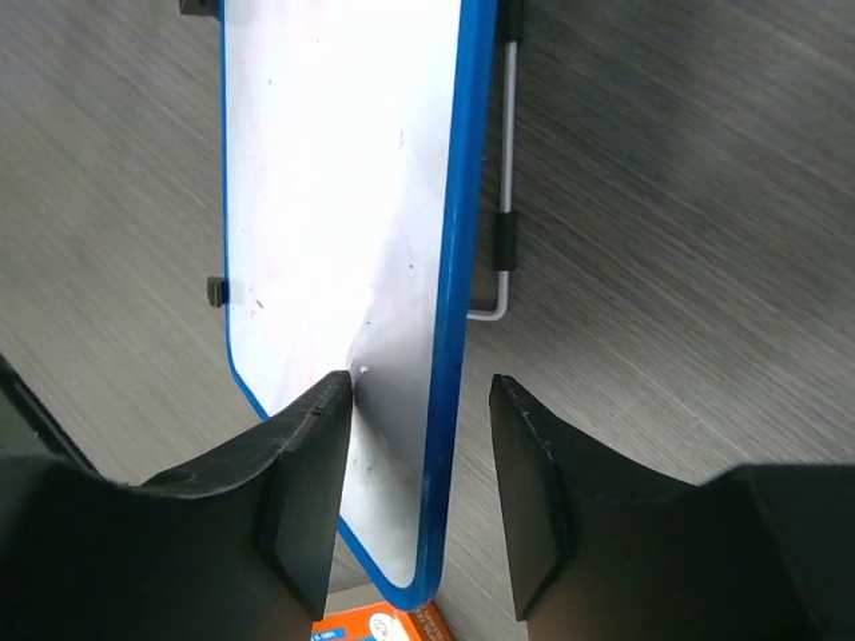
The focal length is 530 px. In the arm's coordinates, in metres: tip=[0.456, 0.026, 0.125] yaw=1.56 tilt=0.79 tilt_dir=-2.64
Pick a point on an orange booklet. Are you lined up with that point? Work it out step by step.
Orange booklet: pixel (378, 621)
Where the gripper would land if lowered straight down: (419, 382)
Offset right in the picture ≈ -0.072 m
Offset up in the picture ≈ -0.183 m
Picture right, in the arm's axes = (cos(yaw), sin(yaw)) = (cos(1.56), sin(1.56)) = (0.011, 1.000)
Picture up, in the arm's axes = (-sin(yaw), cos(yaw)) = (-1.000, 0.011)
Move = offset right × picture right + offset up × picture up = -0.072 × (0.011, 1.000) + (-0.183) × (-1.000, 0.011) = (0.182, -0.074) m
New position = tip + move = (0.456, 0.026) + (0.182, -0.074) = (0.638, -0.048) m
Distance to move = √(0.182² + (-0.074)²) = 0.196 m
Lined up (within 0.02 m)? 0.196 ≥ 0.02, so no
